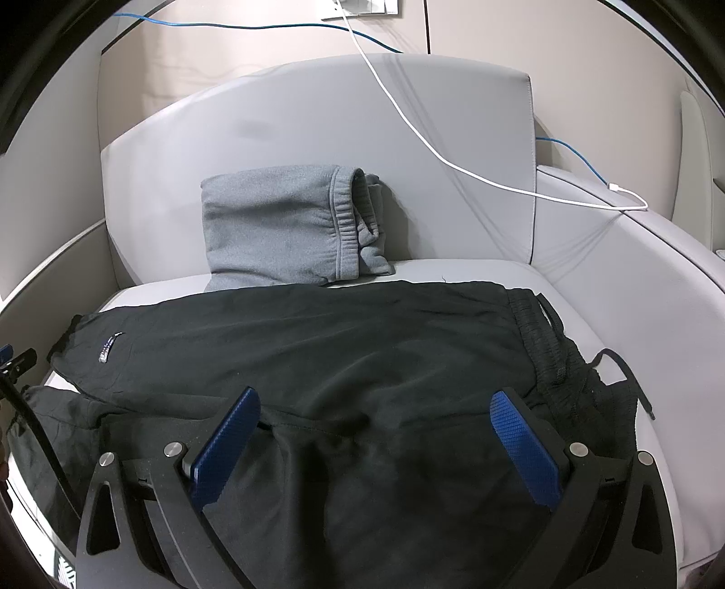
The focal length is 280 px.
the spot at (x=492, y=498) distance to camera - 15.2 cm
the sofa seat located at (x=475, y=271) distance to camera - 46.1 cm
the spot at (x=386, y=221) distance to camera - 49.8 cm
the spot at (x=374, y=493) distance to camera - 16.3 cm
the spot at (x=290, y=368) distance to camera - 25.3 cm
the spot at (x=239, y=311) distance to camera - 33.5 cm
